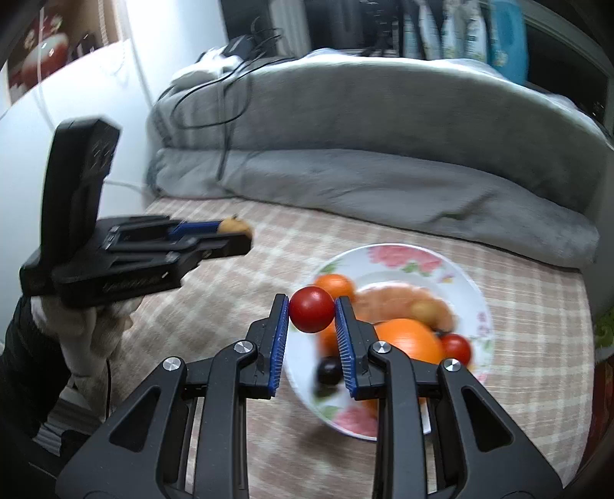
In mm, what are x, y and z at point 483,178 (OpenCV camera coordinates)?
(212, -77, 221)

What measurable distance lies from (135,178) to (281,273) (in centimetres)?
42.1

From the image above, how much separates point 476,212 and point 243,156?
0.342m

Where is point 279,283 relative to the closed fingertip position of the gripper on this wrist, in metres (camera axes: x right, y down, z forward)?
(-0.033, 0.009, 0.127)

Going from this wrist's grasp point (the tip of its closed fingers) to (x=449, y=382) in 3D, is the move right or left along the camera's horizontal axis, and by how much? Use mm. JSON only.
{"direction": "right", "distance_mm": 44}

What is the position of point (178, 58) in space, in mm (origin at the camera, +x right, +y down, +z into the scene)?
(-319, -450, 381)

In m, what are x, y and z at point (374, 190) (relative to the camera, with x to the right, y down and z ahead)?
(0.084, -0.065, 0.288)

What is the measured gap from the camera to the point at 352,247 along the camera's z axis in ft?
0.910

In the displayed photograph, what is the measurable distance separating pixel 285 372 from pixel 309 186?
22.7 cm

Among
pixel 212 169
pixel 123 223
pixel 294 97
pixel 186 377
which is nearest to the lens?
pixel 186 377

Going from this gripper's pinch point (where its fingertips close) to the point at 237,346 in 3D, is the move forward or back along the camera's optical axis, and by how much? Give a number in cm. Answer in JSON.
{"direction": "back", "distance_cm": 5.2}

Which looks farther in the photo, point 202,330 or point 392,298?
point 202,330

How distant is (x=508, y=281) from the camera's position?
0.658ft

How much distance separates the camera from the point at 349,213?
305mm

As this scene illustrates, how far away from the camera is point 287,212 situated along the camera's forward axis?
33.9 centimetres

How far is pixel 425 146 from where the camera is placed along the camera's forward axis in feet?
0.825

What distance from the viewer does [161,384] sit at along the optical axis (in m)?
0.053

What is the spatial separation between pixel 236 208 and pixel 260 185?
59mm

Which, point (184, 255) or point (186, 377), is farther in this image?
point (184, 255)

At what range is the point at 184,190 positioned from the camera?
41.2cm

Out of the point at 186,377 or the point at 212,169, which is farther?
the point at 212,169

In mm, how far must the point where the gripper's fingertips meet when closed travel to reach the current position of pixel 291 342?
65

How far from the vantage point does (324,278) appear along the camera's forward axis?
7.52 inches

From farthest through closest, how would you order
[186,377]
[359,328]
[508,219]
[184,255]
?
[508,219] → [184,255] → [359,328] → [186,377]

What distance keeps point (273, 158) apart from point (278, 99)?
88 mm

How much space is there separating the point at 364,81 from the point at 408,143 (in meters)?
0.095

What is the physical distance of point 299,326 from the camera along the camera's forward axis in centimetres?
11.6
